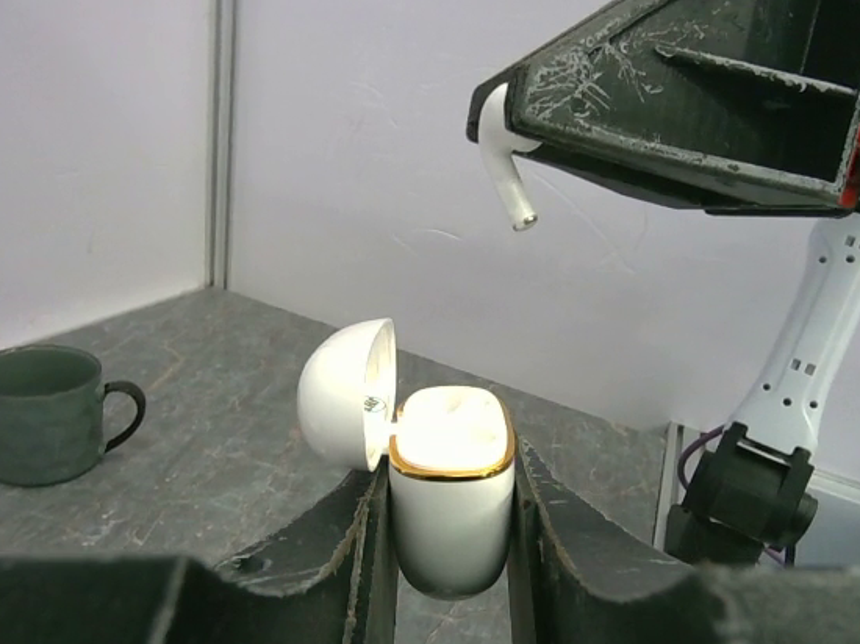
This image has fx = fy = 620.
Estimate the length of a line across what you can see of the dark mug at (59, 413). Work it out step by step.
True size ≈ 11.5 cm
Opposite edges: (43, 346), (75, 478)
Apparent size = sqrt((75 - 43)^2 + (478 - 346)^2) = 136 px
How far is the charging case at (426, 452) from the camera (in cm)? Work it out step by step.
True size ≈ 5.1 cm
Opposite edges: (339, 332), (504, 559)
Apparent size = sqrt((504 - 339)^2 + (559 - 332)^2) = 281 px
Depth = focal length * true size / apparent size = 620 * 5.1 / 281 = 11.3 cm
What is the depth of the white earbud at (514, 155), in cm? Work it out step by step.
True size ≈ 1.3 cm
Opposite edges: (486, 169), (540, 144)
Apparent size = sqrt((540 - 486)^2 + (169 - 144)^2) = 60 px
Depth = focal length * true size / apparent size = 620 * 1.3 / 60 = 13.4 cm
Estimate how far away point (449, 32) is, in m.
0.743
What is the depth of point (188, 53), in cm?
80.3
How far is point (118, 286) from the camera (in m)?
0.819
